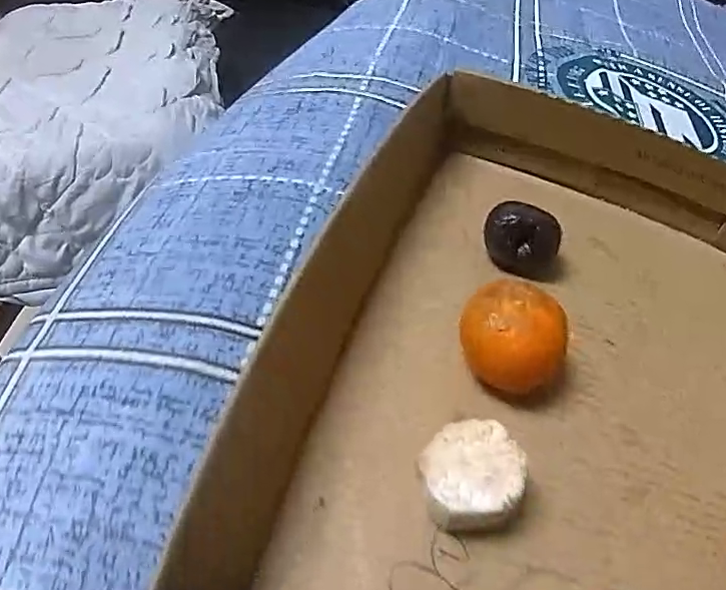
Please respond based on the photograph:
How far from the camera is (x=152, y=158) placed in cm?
54.2

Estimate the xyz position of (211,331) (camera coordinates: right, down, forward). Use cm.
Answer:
(-4.2, 0.9, 16.8)

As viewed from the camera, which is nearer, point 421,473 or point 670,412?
point 421,473

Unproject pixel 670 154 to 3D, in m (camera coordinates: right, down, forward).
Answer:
(0.116, -0.061, 0.217)

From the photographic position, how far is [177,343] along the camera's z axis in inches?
6.45

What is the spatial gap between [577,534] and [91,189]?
0.523 meters

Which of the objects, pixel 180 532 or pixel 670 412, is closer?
pixel 180 532

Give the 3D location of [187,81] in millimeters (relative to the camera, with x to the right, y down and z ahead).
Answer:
(-187, -234, 615)

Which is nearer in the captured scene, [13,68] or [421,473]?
[421,473]

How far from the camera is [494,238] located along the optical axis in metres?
0.195

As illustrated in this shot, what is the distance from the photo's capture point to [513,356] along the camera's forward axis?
0.151 metres

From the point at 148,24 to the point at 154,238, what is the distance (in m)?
0.685

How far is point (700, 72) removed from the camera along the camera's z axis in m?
0.373

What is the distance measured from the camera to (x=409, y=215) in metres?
0.216

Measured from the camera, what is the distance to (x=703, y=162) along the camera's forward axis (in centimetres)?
21.3

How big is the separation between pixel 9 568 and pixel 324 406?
9.2 cm

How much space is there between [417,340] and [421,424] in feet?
0.093

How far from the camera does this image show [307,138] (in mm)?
234

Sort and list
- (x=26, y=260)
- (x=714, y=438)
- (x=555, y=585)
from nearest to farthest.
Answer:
(x=555, y=585)
(x=714, y=438)
(x=26, y=260)

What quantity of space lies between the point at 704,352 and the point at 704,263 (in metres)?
0.052

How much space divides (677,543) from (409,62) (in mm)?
243

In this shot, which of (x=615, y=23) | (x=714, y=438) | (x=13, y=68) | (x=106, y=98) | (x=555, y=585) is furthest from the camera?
(x=13, y=68)

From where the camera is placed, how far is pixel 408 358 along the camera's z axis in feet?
0.568
